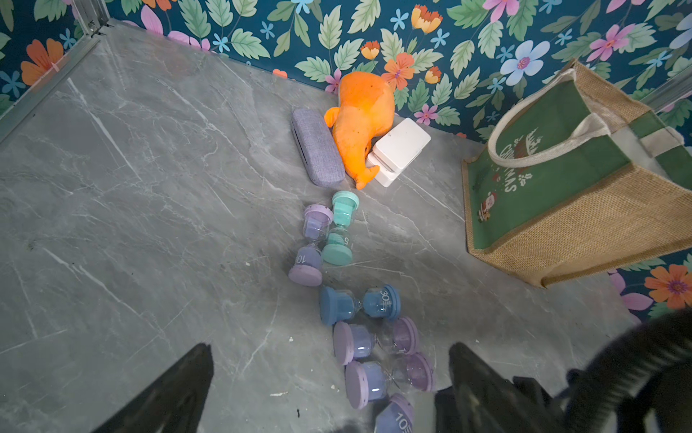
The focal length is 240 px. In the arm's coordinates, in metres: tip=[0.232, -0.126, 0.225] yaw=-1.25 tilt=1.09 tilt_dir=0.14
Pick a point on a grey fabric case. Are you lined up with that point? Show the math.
Grey fabric case: at (313, 137)
Spot straight below the gripper: (269, 376)
Error right in the picture: about 0.021 m
Error up in the picture: about 0.319 m
Picture right, in the arm's axes = (cos(yaw), sin(yaw)) = (cos(-1.25), sin(-1.25)) = (0.315, -0.949)
Picture up, in the arm's axes = (-sin(yaw), cos(yaw)) = (0.949, 0.315)
Move = error right * picture right + error up * picture up = 0.021 * (0.315, -0.949) + 0.319 * (0.949, 0.315) = (0.309, 0.081) m
Target = tip + move = (0.232, -0.126) + (0.309, 0.081) = (0.541, -0.045) m
Length of the move = sqrt(0.309^2 + 0.081^2) = 0.319 m
Lined up (within 0.02 m)? 0.319 >= 0.02, so no
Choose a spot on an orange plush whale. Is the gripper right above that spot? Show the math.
Orange plush whale: at (361, 121)
Spot straight below the gripper: (269, 376)
Error right in the picture: about 0.098 m
Error up in the picture: about 0.358 m
Picture right, in the arm's axes = (cos(yaw), sin(yaw)) = (cos(-1.25), sin(-1.25)) = (0.315, -0.949)
Picture up, in the arm's axes = (-sin(yaw), cos(yaw)) = (0.949, 0.315)
Move = error right * picture right + error up * picture up = 0.098 * (0.315, -0.949) + 0.358 * (0.949, 0.315) = (0.371, 0.020) m
Target = tip + move = (0.232, -0.126) + (0.371, 0.020) = (0.603, -0.106) m
Length of the move = sqrt(0.371^2 + 0.020^2) = 0.372 m
Lined up (within 0.02 m)? 0.372 >= 0.02, so no
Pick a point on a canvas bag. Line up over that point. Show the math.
Canvas bag: at (577, 182)
Spot straight below the gripper: (269, 376)
Error right in the picture: about 0.342 m
Error up in the picture: about 0.197 m
Picture right, in the arm's axes = (cos(yaw), sin(yaw)) = (cos(-1.25), sin(-1.25)) = (0.315, -0.949)
Picture up, in the arm's axes = (-sin(yaw), cos(yaw)) = (0.949, 0.315)
Move = error right * picture right + error up * picture up = 0.342 * (0.315, -0.949) + 0.197 * (0.949, 0.315) = (0.295, -0.263) m
Target = tip + move = (0.232, -0.126) + (0.295, -0.263) = (0.527, -0.389) m
Length of the move = sqrt(0.295^2 + (-0.263)^2) = 0.395 m
Lined up before moving (within 0.02 m)? 0.395 >= 0.02, so no
